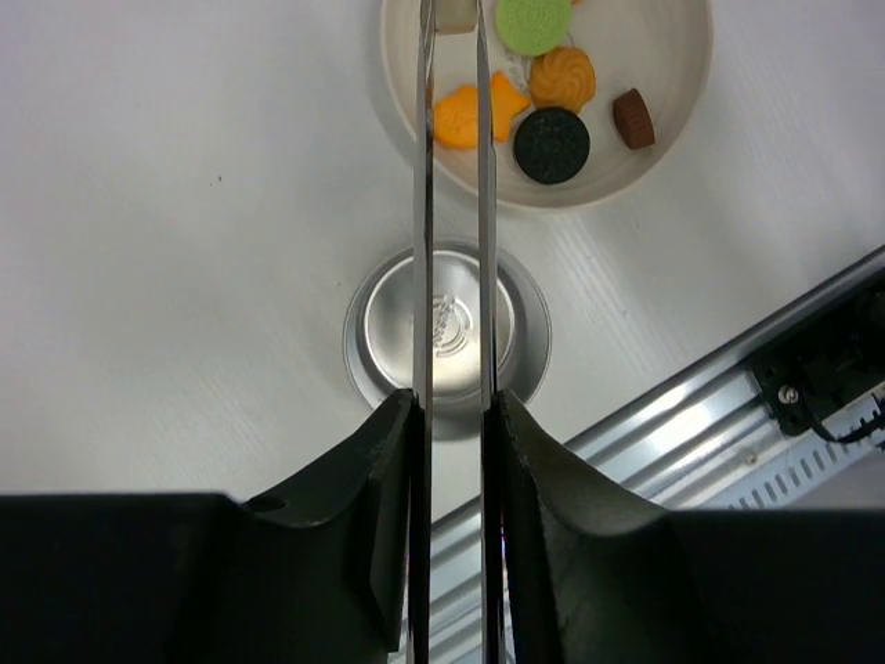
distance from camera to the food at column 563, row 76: 32.7 cm
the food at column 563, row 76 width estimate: 4.0 cm
